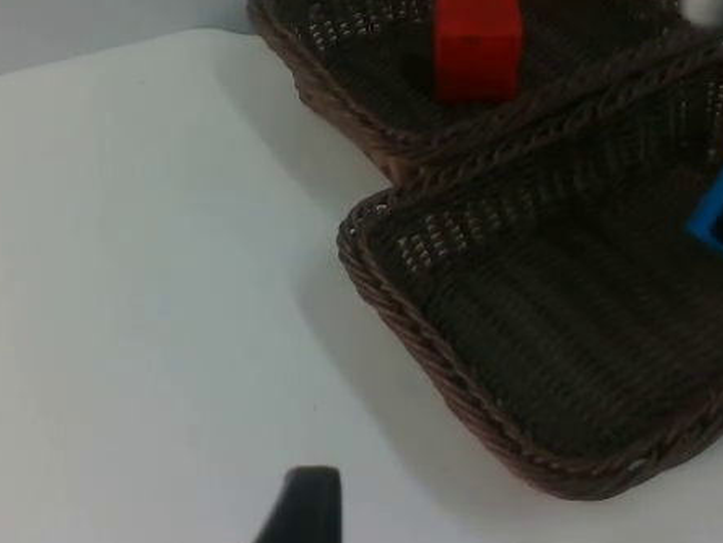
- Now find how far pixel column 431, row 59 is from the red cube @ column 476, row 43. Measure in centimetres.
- 7.2 centimetres
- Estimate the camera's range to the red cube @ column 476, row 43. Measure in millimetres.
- 589 millimetres
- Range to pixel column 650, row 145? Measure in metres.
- 0.582 metres
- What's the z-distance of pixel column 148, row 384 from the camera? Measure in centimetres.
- 51.6 centimetres
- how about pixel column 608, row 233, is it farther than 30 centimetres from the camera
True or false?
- True
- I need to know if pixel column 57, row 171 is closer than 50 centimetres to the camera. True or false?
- False
